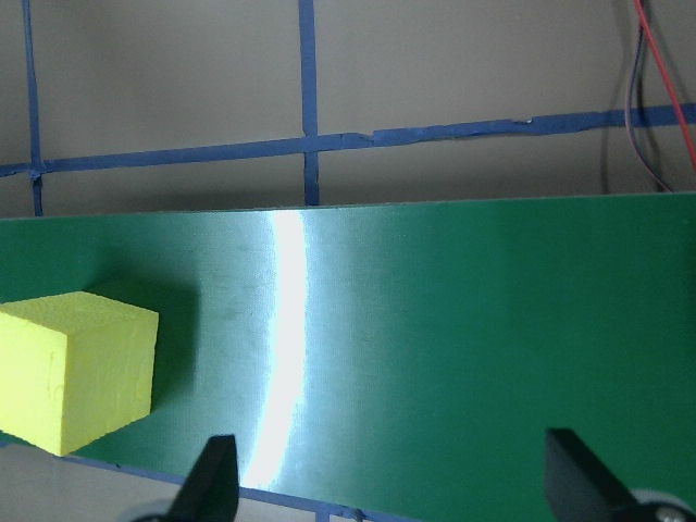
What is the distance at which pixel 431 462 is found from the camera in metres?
0.235

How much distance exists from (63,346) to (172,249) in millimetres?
72

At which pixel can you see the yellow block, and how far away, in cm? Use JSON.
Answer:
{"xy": [71, 370], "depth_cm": 23.9}

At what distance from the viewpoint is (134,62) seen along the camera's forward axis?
36.2cm

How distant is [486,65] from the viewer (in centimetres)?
27.7

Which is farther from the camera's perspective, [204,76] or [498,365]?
[204,76]

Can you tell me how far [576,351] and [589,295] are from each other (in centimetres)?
2.4

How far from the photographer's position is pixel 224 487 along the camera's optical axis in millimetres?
132

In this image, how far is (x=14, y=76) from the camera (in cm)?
40.7

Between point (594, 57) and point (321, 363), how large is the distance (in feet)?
0.688

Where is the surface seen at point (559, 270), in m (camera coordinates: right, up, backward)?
(0.086, -0.004, -0.209)

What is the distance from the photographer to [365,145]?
1.002 ft

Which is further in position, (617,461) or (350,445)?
(350,445)

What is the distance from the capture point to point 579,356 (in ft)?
0.686

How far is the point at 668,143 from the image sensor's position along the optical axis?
25.0 centimetres

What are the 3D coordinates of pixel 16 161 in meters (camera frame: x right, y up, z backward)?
(-0.277, 0.082, -0.414)

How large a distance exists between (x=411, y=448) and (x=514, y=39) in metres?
0.219

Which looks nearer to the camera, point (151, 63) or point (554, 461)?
point (554, 461)
